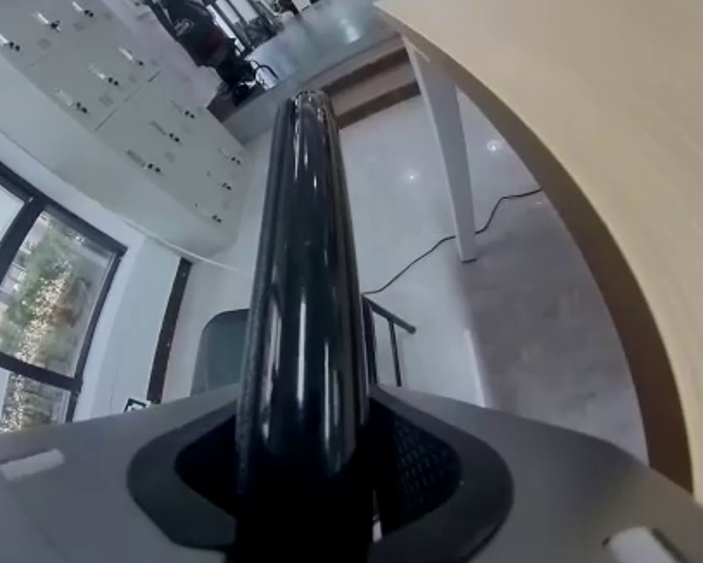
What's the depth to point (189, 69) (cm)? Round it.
167 centimeters
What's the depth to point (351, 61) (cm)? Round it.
144 centimeters
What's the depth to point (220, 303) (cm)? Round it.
135 centimeters
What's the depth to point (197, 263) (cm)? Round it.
160 centimeters
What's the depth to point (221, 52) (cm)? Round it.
148 centimeters
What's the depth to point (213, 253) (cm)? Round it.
154 centimeters
